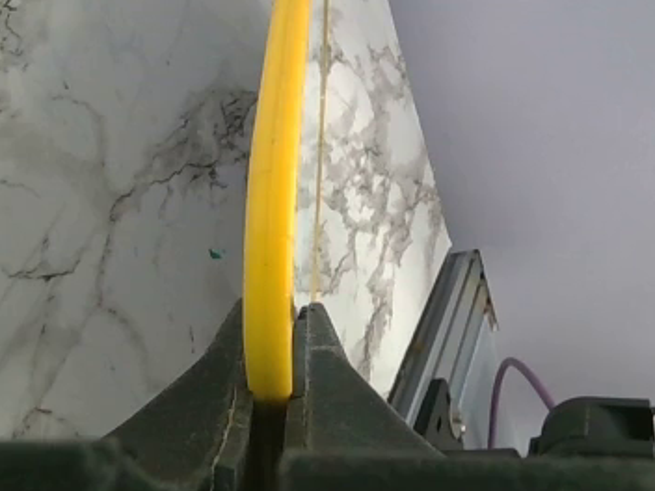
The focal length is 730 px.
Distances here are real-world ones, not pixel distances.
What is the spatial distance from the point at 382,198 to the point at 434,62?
0.206 meters

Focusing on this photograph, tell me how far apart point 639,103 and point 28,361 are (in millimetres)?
576

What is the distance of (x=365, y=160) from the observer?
491 millimetres

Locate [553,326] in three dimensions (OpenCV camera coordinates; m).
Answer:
(0.231, 0.083, 0.752)

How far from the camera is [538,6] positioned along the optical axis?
0.618 m

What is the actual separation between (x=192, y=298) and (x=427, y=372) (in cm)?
30.3

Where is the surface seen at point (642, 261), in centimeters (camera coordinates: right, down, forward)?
(29.9, 1.5, 69.5)

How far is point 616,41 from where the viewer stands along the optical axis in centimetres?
61.3

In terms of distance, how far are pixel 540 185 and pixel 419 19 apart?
19.1 cm

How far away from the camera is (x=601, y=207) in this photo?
2.234ft

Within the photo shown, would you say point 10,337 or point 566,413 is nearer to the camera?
point 10,337

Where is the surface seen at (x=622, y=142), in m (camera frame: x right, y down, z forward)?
(0.262, -0.092, 0.649)

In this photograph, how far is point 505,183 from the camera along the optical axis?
69.5cm

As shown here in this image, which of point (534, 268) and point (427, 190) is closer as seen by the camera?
point (427, 190)

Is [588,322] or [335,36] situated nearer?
[335,36]

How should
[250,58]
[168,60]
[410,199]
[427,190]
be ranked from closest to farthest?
1. [168,60]
2. [250,58]
3. [410,199]
4. [427,190]

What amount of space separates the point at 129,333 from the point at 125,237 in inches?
1.30

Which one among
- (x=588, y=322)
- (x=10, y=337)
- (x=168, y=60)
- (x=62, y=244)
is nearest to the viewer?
(x=10, y=337)

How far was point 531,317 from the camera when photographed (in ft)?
2.470

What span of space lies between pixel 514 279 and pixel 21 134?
601 mm

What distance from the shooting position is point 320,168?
41.9 centimetres

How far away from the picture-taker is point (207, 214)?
0.299m

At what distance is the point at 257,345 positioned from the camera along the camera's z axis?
0.091 meters
